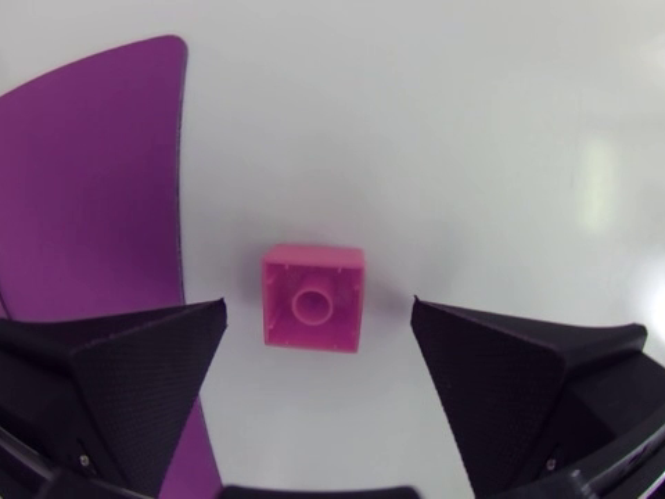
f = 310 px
camera-to-pink brick at <313, 300> distance ... 4.2 inches.
point <194, 316> vs the purple mat at <82, 180> farther ... The purple mat at <82, 180>.
distance from camera to point <136, 110> ... 4.2 inches.
Distance (the pink brick at <313, 300>, the purple mat at <82, 180>) ... 5.0 inches.
